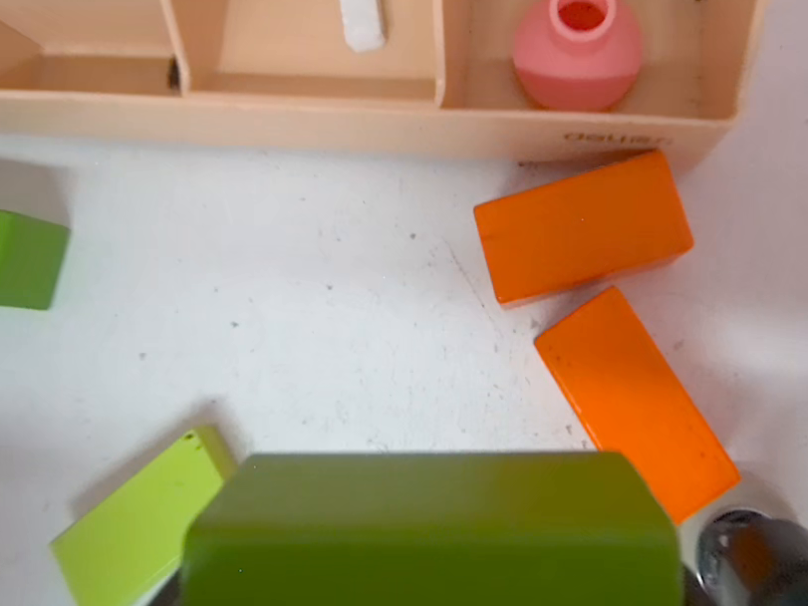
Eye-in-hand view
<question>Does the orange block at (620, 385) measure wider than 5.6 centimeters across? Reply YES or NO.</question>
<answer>NO</answer>
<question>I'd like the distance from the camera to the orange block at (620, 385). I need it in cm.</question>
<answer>18.7 centimeters</answer>
